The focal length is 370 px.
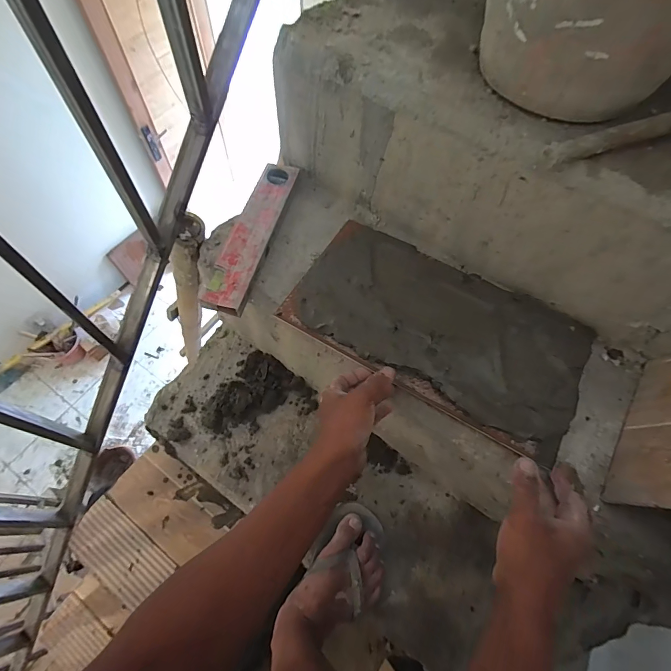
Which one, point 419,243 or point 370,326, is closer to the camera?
point 370,326

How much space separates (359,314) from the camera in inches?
20.14

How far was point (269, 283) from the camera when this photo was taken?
21.76 inches

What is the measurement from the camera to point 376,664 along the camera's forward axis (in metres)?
0.683

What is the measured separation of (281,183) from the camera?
0.604 meters

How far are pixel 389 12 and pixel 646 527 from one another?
0.732 meters

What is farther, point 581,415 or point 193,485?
point 193,485

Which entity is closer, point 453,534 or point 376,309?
point 376,309

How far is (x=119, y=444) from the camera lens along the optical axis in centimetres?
248.7

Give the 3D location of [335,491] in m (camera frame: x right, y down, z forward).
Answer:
(0.000, 0.159, 0.375)

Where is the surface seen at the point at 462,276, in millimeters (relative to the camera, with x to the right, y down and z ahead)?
(187, -86, 540)

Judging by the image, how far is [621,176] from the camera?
381mm

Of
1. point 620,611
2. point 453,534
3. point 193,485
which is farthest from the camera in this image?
point 193,485

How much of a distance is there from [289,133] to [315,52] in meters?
0.137

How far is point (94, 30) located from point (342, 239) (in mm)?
2514

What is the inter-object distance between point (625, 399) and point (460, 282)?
26.0 centimetres

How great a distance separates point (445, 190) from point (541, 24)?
0.613 ft

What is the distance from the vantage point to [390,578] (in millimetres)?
577

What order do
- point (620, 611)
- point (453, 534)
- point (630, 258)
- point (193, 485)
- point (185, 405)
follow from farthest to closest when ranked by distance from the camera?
1. point (193, 485)
2. point (185, 405)
3. point (453, 534)
4. point (620, 611)
5. point (630, 258)

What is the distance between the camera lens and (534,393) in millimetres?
461

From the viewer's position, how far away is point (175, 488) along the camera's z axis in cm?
76.3

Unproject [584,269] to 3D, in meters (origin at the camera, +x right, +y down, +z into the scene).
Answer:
(0.311, -0.083, 0.460)

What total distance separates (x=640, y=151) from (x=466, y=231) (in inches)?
7.76
